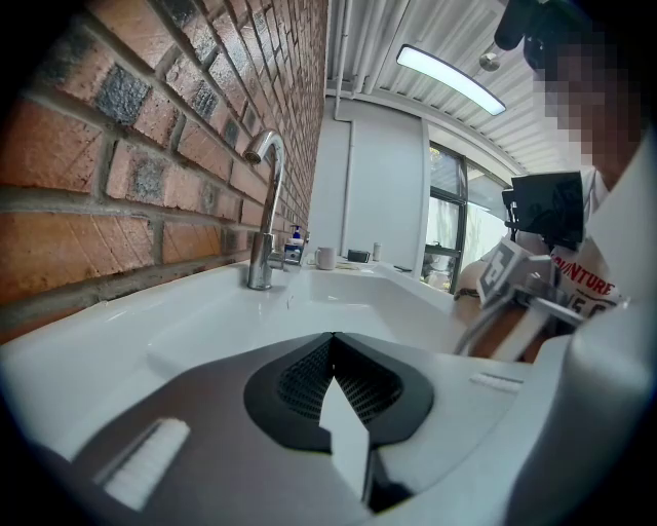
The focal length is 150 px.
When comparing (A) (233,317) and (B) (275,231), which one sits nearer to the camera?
(A) (233,317)

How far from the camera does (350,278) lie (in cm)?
56.4

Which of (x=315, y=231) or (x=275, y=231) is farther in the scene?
(x=315, y=231)

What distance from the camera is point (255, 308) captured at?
0.208m

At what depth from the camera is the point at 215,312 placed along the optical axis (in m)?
0.167

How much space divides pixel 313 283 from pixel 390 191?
50.16 inches

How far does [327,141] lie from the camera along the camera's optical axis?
1286mm

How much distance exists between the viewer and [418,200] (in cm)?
137.9

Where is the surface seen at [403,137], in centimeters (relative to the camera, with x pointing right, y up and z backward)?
(80.3, 134.2, -130.4)

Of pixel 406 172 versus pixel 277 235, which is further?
pixel 406 172

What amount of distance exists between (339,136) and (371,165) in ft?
1.452

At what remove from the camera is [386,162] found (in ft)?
4.320

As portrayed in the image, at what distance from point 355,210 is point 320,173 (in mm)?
481

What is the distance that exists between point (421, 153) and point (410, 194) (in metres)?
0.543

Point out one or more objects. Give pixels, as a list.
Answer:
- long ceiling strip light [450,79]

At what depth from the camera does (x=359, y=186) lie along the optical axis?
133.3 centimetres

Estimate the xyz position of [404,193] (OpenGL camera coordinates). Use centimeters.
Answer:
(74.4, 67.0, -136.2)

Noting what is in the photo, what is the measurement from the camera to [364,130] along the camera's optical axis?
4.170 ft
